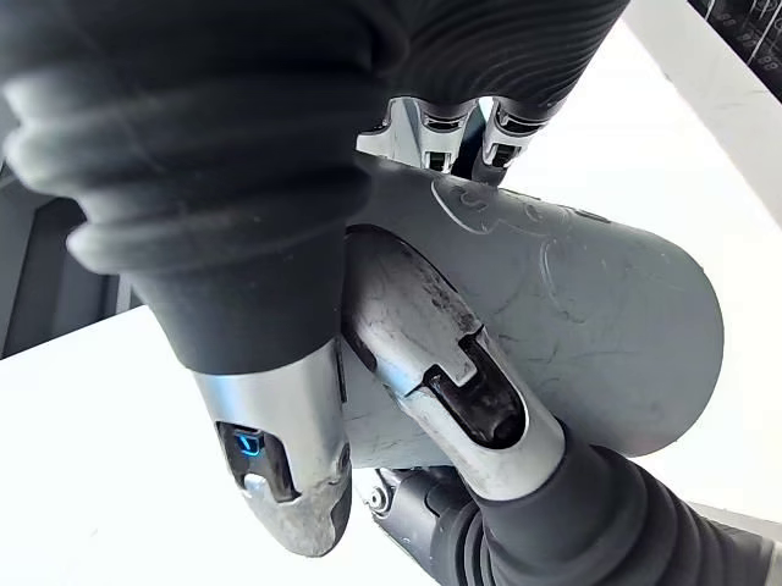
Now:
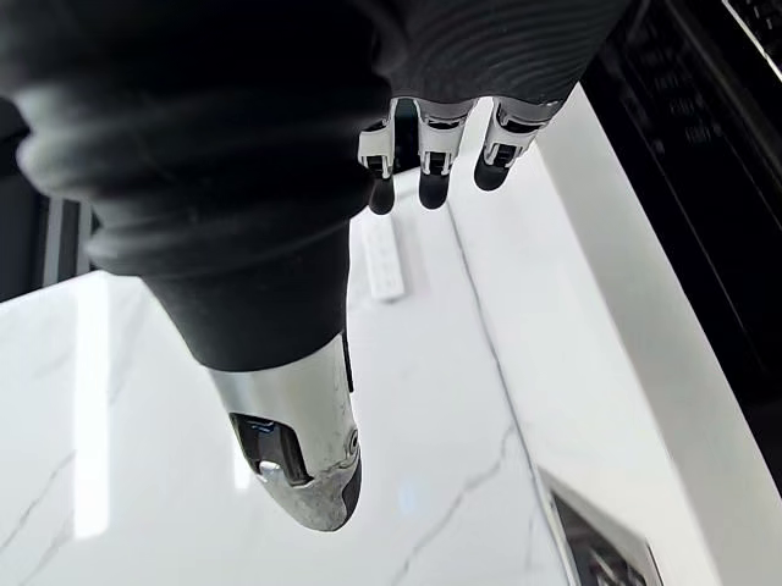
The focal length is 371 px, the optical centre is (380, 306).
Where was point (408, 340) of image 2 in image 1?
hidden
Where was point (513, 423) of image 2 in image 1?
hidden
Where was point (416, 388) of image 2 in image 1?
hidden
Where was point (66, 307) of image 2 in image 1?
hidden
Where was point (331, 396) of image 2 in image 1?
on the gripper
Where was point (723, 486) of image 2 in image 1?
out of view
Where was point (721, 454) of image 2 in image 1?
out of view
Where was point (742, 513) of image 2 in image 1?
out of view
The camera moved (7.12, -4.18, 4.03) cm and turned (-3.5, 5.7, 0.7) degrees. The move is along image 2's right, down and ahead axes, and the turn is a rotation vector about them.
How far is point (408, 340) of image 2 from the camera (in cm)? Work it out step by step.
Same point in image 1: hidden, so can't triangulate
Depth ≈ 68.1 cm
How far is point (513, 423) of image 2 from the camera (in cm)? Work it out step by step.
Same point in image 1: hidden, so can't triangulate
Depth ≈ 61.7 cm
